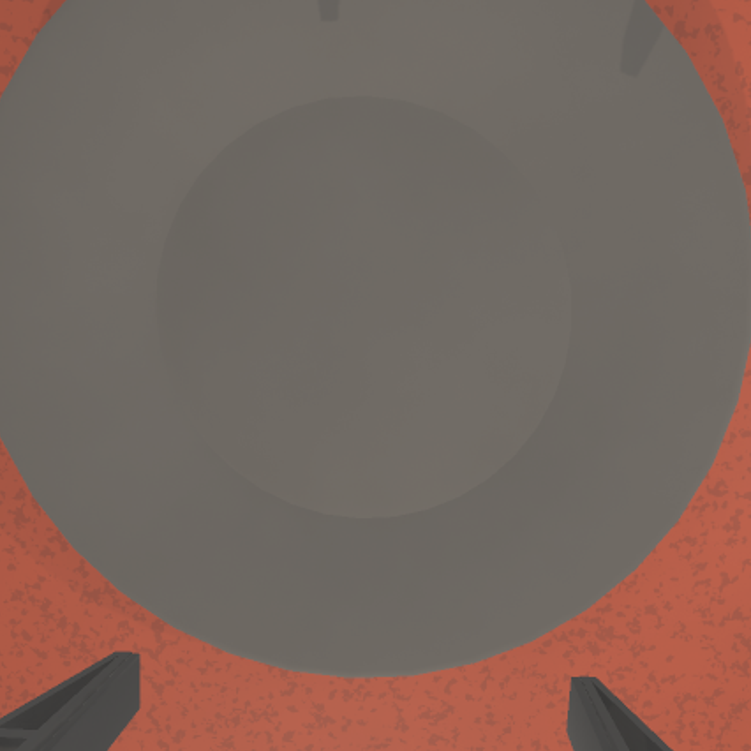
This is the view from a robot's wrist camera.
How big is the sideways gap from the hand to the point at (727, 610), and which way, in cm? right by 13.8
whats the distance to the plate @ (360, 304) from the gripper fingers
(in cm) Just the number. 13.3
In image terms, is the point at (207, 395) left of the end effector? yes
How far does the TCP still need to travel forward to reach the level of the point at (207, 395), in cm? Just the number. 10.6
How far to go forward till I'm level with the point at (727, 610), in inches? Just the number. 4.3
